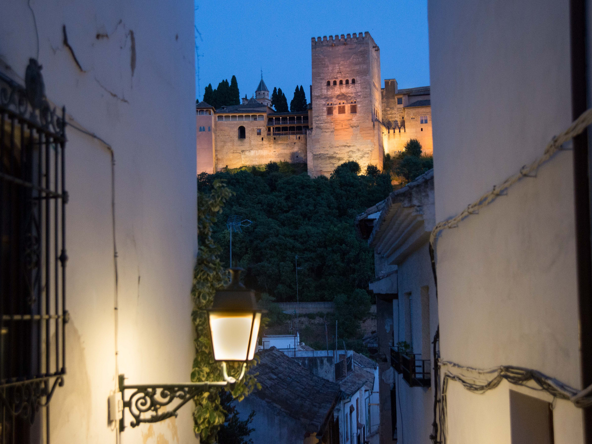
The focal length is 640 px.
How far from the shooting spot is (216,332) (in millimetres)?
3325

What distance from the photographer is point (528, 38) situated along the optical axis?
299 cm

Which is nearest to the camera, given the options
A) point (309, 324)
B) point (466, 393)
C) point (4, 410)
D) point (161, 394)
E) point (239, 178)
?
point (4, 410)

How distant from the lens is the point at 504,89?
11.0 ft

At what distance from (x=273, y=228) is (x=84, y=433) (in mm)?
46490

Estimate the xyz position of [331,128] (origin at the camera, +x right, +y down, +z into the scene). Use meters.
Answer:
(3.51, -9.17, 62.56)

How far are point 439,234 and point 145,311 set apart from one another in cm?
244

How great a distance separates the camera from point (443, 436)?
5150 millimetres

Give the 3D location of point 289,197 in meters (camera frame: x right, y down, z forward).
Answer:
(-0.58, -2.10, 55.06)

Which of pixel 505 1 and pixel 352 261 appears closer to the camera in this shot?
pixel 505 1

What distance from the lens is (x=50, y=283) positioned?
2699 millimetres

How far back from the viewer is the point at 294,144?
6425cm

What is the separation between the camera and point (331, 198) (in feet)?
180

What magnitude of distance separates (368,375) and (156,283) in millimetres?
22774

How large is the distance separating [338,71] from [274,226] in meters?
20.7

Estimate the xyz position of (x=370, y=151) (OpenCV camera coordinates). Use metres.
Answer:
(7.14, -6.79, 61.37)

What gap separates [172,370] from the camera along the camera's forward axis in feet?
14.9

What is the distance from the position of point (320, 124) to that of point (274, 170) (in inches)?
253

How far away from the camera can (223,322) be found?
3308mm

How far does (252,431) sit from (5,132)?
947cm

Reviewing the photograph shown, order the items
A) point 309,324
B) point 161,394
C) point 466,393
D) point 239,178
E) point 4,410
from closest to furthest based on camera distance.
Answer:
point 4,410 < point 161,394 < point 466,393 < point 309,324 < point 239,178

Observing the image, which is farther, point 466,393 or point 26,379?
point 466,393
